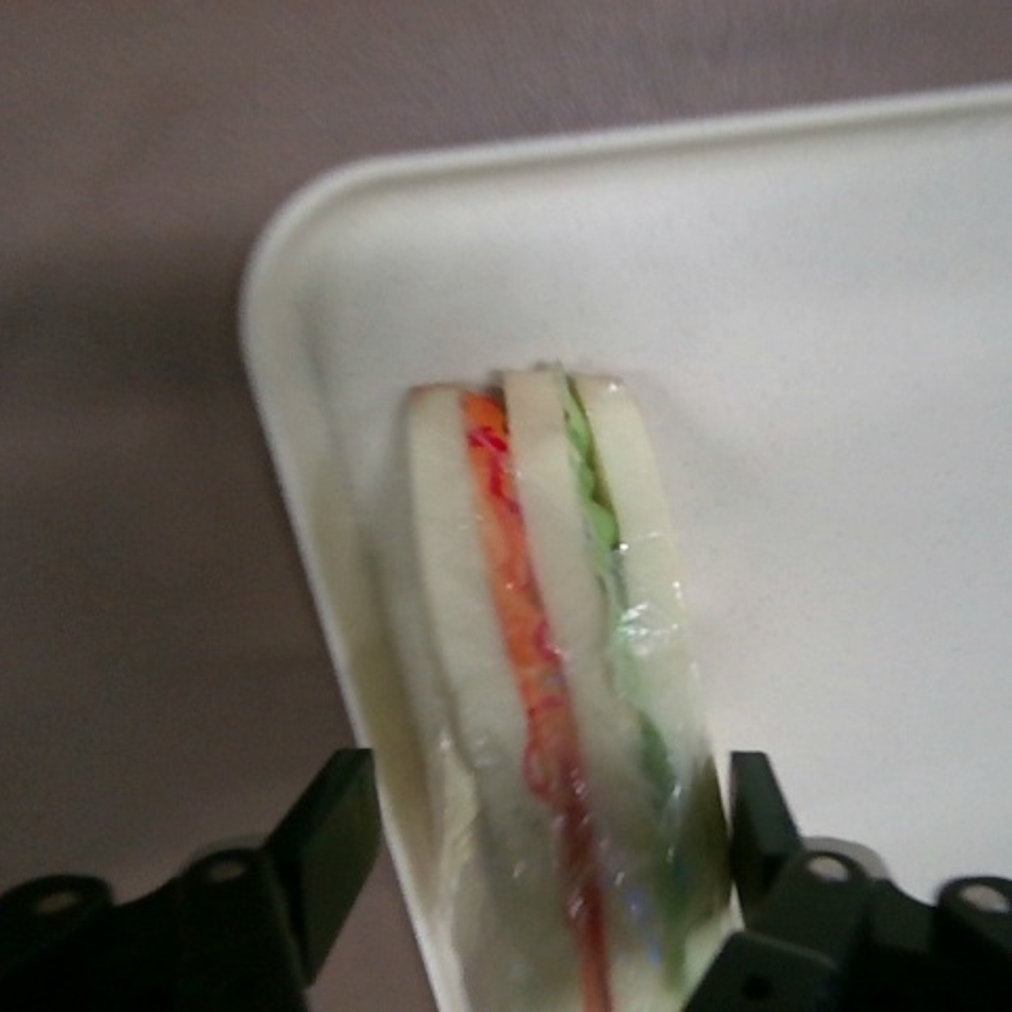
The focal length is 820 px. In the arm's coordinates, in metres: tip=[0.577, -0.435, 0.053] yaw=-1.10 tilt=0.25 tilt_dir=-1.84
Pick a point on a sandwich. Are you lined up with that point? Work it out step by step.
Sandwich: at (559, 696)
Where the gripper would land: (556, 778)
Gap right in the picture ≈ 0.000 m
Gap up in the picture ≈ 0.028 m
Picture right, in the arm's axes = (cos(yaw), sin(yaw)) = (cos(-1.10), sin(-1.10)) = (0.454, -0.891)
Picture up, in the arm's axes = (-sin(yaw), cos(yaw)) = (0.891, 0.454)
Move = gap right * picture right + gap up * picture up = 0.000 * (0.454, -0.891) + 0.028 * (0.891, 0.454) = (0.025, 0.013) m
Target = tip + move = (0.577, -0.435) + (0.025, 0.013) = (0.602, -0.422) m
Length of the move = sqrt(0.025^2 + 0.013^2) = 0.028 m
Lined up (within 0.02 m)? 0.028 >= 0.02, so no
